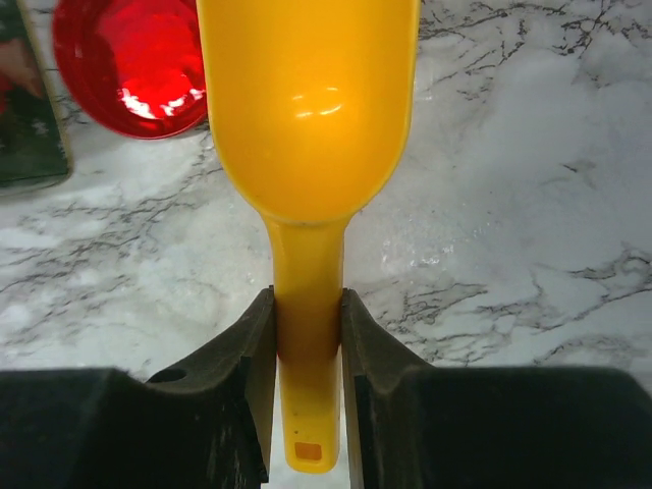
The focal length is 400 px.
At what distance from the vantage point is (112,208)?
6.94 inches

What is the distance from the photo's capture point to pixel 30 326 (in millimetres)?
190

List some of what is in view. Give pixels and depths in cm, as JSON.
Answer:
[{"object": "round red cap", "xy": [127, 66], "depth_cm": 15.8}, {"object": "yellow scoop", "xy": [306, 112], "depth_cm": 10.6}]

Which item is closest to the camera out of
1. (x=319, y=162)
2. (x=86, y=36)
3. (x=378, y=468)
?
(x=378, y=468)

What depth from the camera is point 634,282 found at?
0.615 feet

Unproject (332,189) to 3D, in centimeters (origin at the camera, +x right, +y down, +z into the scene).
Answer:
(0.1, -1.6, 11.3)

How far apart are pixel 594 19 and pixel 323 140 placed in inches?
5.31

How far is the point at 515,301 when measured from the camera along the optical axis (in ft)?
0.621

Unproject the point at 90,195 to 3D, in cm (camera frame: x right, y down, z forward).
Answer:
(-10.6, -2.3, 17.5)

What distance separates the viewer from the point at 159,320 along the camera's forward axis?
0.624 ft

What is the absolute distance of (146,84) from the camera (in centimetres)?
16.0

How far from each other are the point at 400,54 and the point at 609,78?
0.117 meters

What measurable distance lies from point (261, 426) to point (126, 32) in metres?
0.154

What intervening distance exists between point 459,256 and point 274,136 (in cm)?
11.1

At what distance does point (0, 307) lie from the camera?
0.188m

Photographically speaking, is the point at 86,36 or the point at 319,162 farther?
the point at 86,36

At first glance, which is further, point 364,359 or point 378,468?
point 364,359

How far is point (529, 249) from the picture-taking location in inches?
7.20
